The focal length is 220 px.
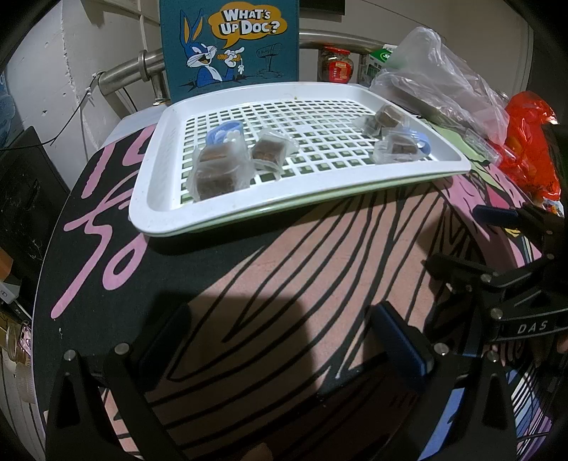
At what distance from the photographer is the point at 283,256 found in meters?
0.135

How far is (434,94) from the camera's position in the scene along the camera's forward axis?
0.281 meters

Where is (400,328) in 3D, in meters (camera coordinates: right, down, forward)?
(0.052, 0.039, 0.080)

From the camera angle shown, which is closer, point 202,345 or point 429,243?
point 202,345

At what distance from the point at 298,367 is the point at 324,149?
180mm

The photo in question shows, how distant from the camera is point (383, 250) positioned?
13.8cm

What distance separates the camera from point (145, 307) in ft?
0.368

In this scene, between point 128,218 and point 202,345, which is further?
point 128,218

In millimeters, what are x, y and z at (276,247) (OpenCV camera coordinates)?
(-3, 5, 139)

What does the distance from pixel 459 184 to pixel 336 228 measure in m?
0.190

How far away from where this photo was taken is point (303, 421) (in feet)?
0.255

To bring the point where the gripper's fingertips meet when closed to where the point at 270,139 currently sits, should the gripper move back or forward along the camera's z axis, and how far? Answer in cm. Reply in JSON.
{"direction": "forward", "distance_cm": 3.3}

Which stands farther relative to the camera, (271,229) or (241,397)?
(271,229)

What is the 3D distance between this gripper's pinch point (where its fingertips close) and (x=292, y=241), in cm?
3.6

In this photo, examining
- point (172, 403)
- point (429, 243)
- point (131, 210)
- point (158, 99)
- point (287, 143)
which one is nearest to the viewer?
point (172, 403)

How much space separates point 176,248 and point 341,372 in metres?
0.128

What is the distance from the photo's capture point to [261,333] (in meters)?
0.107

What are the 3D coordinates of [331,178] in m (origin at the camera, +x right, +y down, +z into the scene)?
(0.029, -0.036, 0.123)

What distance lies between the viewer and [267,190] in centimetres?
11.6

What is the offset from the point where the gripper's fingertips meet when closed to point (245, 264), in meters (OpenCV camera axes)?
(-0.022, -0.020, 0.002)

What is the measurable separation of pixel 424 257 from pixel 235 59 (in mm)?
434

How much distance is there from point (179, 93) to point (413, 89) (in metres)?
0.455

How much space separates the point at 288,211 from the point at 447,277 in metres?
0.123

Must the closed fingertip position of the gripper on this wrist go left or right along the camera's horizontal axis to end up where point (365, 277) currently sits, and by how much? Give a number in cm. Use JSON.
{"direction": "right", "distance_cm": 5.2}

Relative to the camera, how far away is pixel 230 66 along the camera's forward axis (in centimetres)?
30.8

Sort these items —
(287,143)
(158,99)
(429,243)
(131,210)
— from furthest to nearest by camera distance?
1. (158,99)
2. (287,143)
3. (429,243)
4. (131,210)

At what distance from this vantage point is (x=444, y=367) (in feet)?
0.163
